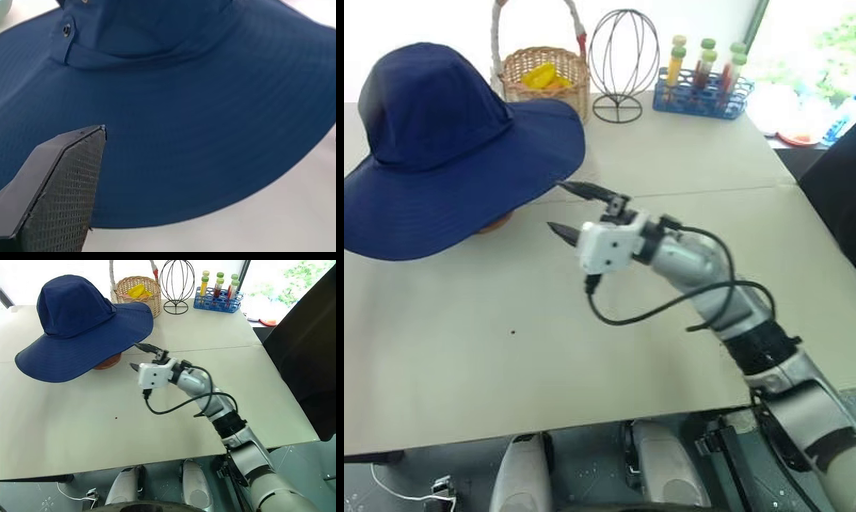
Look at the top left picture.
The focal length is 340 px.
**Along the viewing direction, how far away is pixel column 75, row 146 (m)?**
0.082 meters

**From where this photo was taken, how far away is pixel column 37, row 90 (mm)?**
206 millimeters

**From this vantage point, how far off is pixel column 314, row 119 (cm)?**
18.1 centimeters

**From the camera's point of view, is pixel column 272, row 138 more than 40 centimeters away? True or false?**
False

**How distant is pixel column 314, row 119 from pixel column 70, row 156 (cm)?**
14.5 centimeters

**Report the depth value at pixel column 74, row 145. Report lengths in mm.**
83 millimeters

